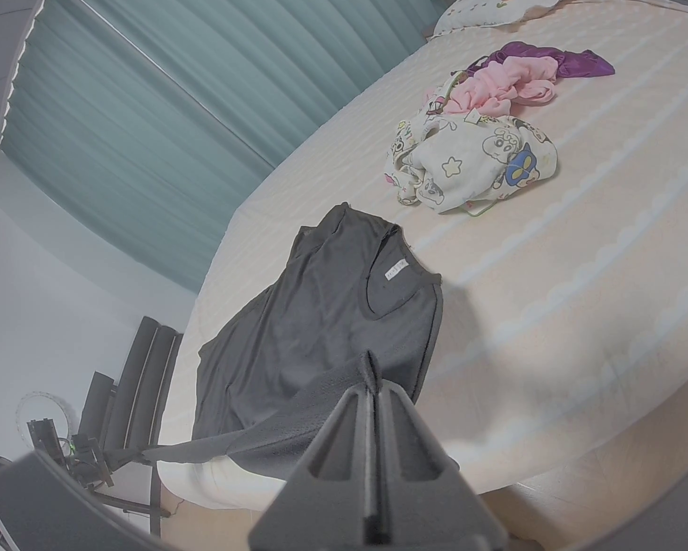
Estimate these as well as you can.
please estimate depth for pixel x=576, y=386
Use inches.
5.0

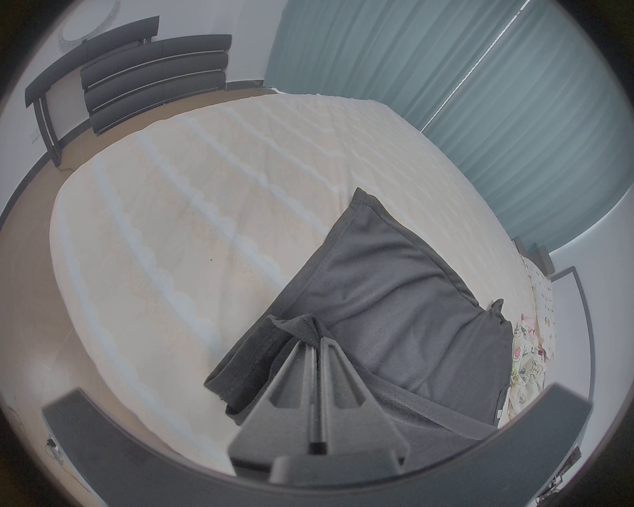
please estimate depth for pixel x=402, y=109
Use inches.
39.4

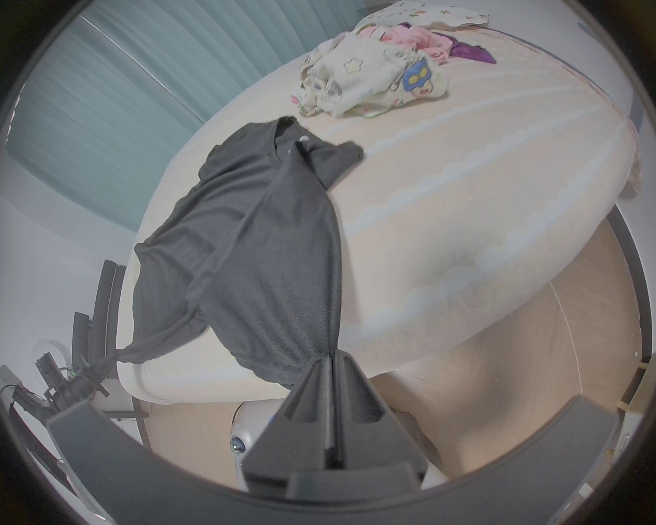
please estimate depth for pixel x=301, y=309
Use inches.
4.9

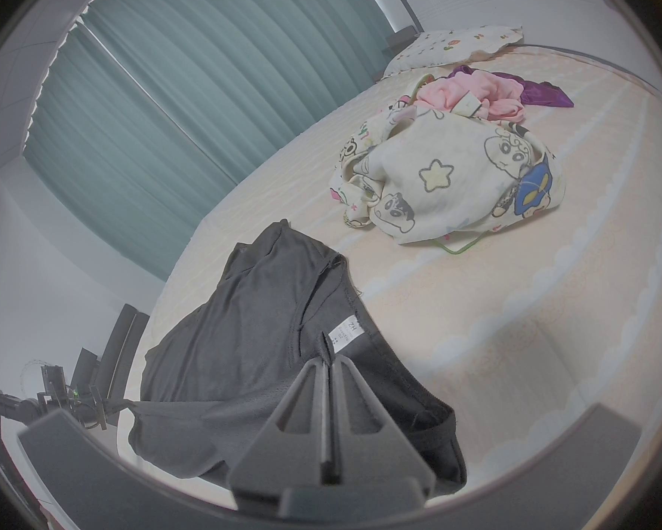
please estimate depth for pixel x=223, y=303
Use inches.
11.2

